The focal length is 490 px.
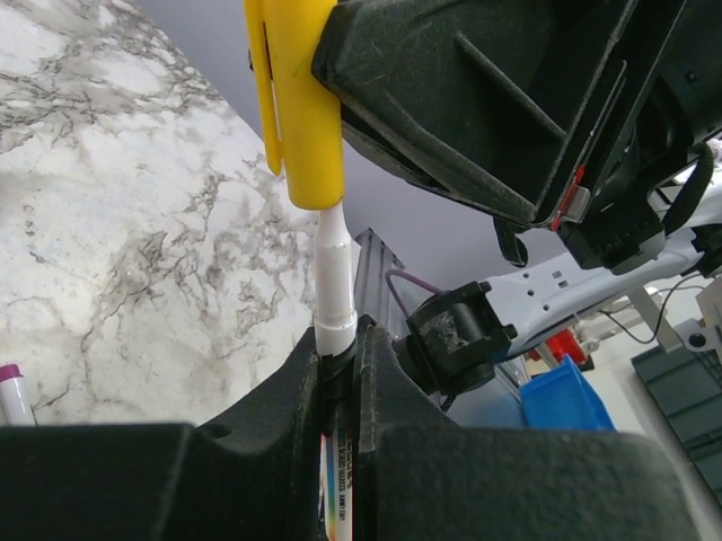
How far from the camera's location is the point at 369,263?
0.690m

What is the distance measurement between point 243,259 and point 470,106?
14.42 inches

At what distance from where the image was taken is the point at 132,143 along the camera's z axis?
16.41 inches

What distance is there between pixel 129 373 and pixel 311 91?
0.855 ft

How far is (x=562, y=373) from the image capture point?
2.873ft

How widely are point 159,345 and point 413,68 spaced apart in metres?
0.282

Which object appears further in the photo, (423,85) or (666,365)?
(666,365)

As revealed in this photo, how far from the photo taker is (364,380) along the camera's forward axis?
9.9 centimetres

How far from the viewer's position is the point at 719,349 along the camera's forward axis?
769 mm

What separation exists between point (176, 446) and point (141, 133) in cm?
46.1

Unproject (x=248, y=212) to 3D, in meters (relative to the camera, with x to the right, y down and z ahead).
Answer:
(-0.116, -0.060, 0.508)

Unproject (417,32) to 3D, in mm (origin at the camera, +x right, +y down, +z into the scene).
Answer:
(10, -43, 89)

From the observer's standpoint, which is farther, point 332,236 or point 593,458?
point 332,236

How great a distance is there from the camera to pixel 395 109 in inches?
3.52

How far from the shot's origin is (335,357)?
0.113 metres

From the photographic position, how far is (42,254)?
0.287 metres
